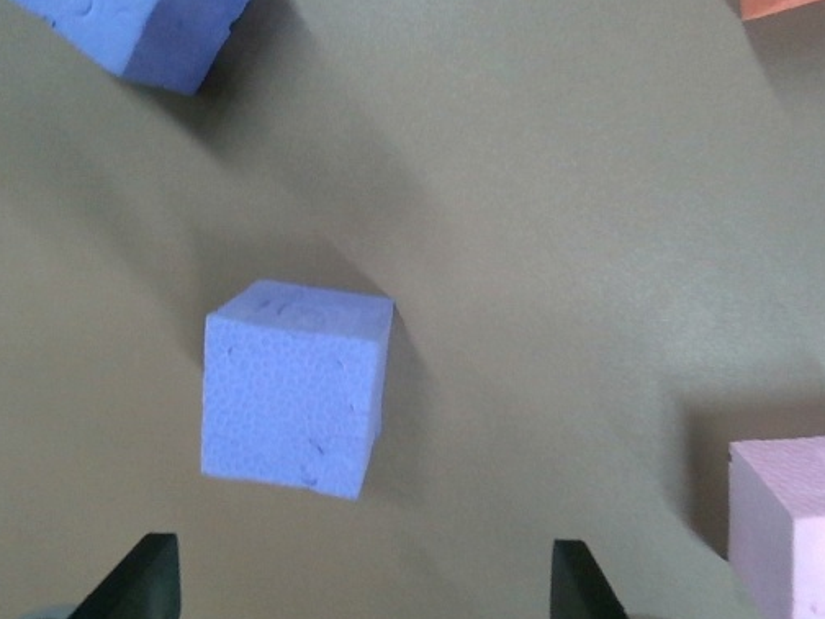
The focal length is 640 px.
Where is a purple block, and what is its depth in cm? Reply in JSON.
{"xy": [293, 408], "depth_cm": 21.9}
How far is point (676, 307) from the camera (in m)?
0.256
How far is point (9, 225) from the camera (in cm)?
27.4
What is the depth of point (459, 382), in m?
0.274
